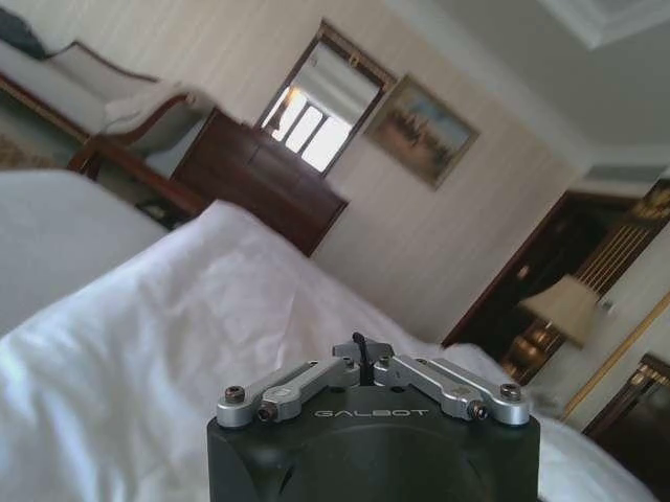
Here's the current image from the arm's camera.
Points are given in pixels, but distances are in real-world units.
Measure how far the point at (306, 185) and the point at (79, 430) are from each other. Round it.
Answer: Approximately 9 ft.
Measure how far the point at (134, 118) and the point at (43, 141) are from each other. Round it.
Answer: Approximately 2 ft.
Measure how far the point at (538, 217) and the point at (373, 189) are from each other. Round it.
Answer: Approximately 5 ft.
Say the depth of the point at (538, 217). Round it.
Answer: Approximately 12 ft.
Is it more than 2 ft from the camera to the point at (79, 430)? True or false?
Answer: False.
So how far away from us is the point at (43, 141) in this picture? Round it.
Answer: Approximately 9 ft.
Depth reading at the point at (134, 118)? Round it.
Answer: Approximately 8 ft.
